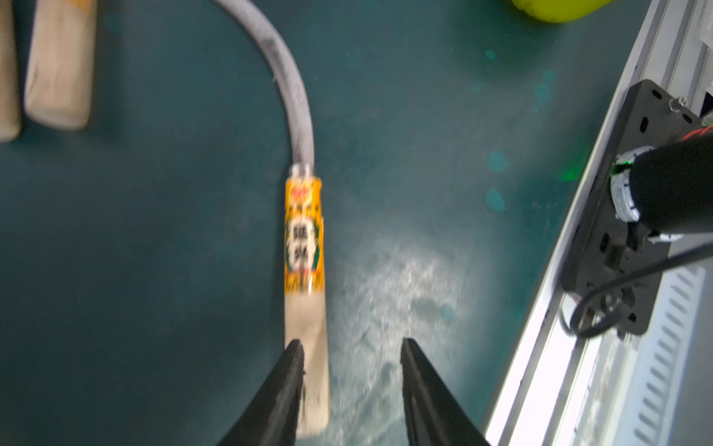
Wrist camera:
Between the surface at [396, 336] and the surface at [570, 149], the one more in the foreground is the surface at [396, 336].
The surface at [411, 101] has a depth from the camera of 0.183 metres.
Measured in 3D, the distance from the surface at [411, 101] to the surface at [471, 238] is 0.103 metres.
